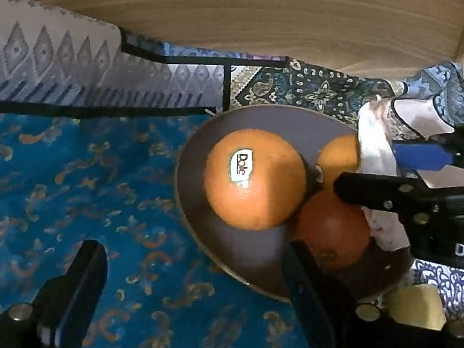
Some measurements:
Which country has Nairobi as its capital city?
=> Nairobi is the capital city of Kenya.
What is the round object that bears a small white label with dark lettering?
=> An orange fruit
Set the gripper width for the item located at (254, 180): how wide is it, in cm? Round it. Reply in plain English.
=> I'd put it at 6 cm.
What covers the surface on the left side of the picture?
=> It is a blue patterned cloth.
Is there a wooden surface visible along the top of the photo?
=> Yes, a brown wooden surface is visible along the top of the photo.
Out of the item located at (373, 142) and the blue cloth located at (87, 218), which one is the farther away? Reply in plain English.
=> the blue cloth
